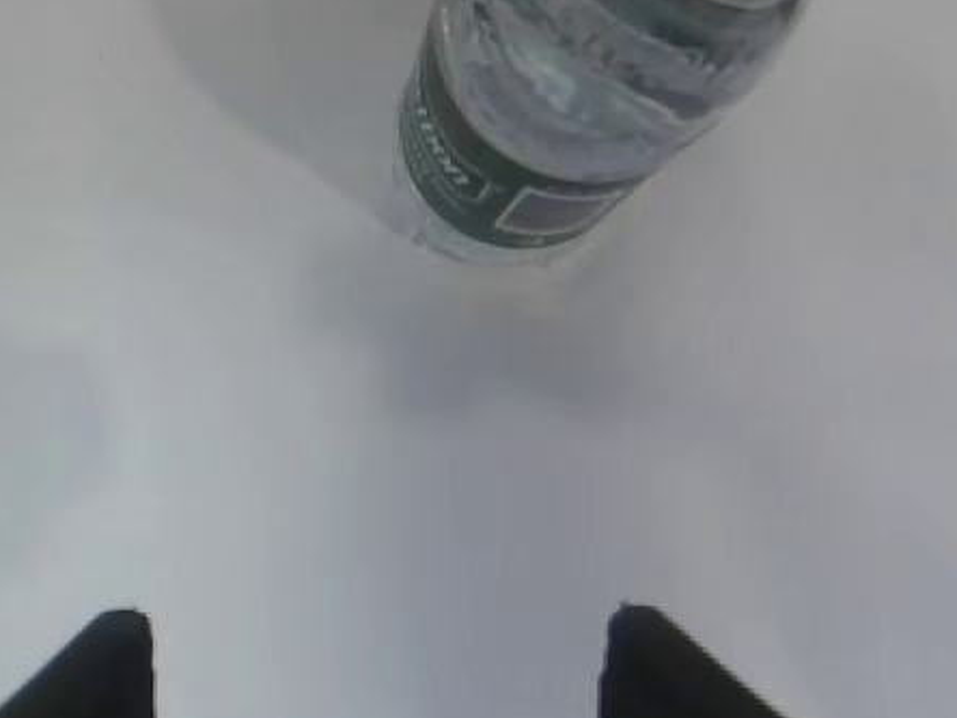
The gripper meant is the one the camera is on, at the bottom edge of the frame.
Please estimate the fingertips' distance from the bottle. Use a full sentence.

The bottle sits 10.1 cm from the gripper's fingertips.

